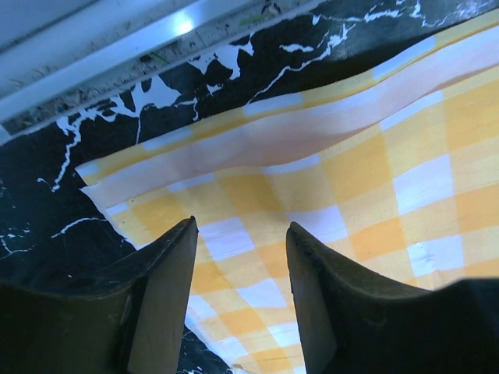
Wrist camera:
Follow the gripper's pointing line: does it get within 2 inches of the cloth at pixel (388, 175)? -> No
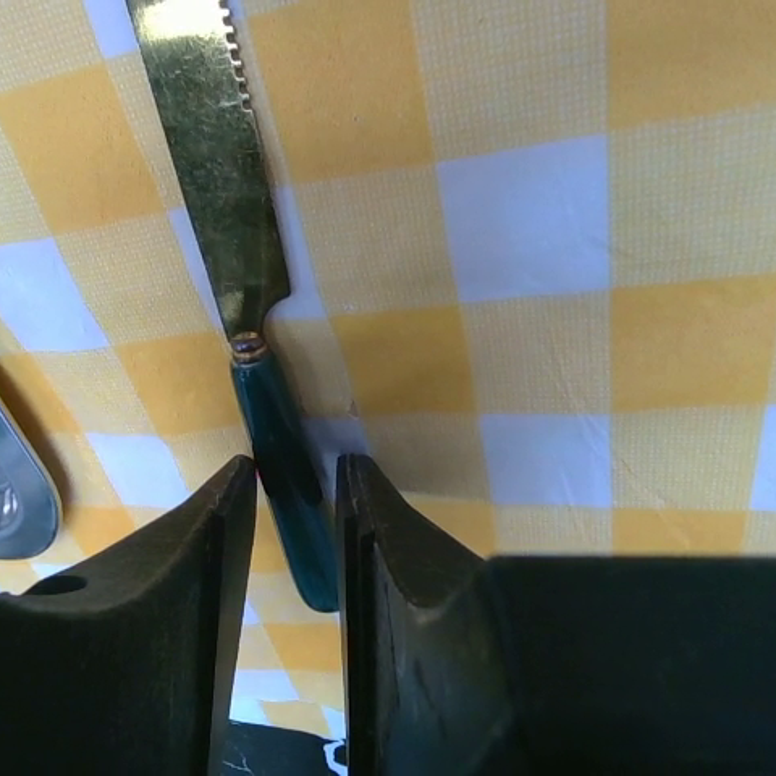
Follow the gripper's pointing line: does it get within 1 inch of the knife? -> No
